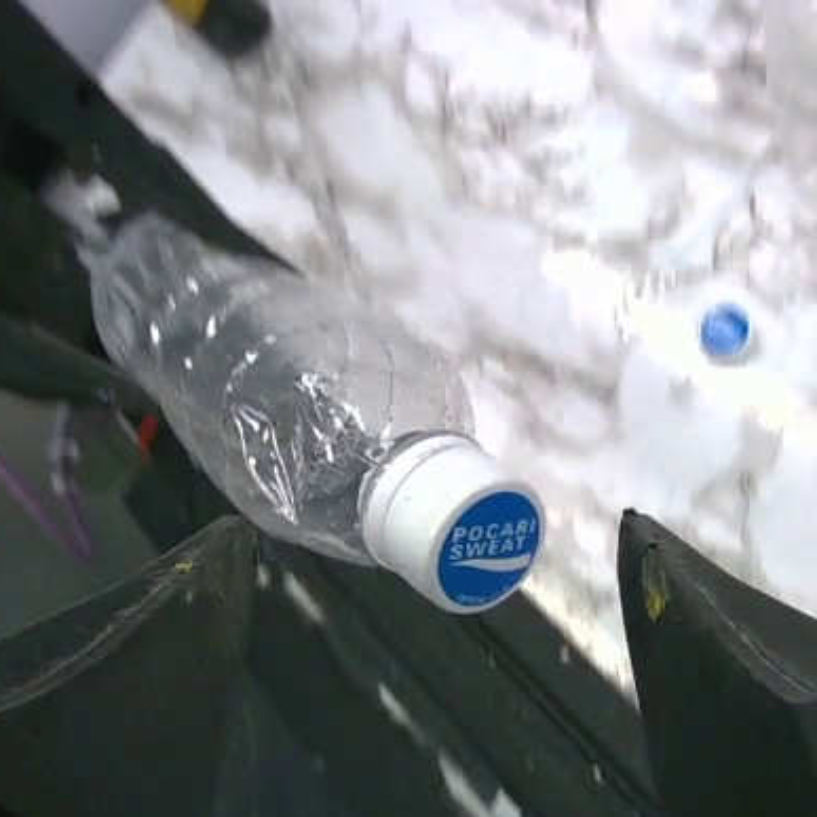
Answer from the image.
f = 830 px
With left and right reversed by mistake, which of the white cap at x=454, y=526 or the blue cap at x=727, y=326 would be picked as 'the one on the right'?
the white cap
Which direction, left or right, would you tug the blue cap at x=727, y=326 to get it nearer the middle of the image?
left
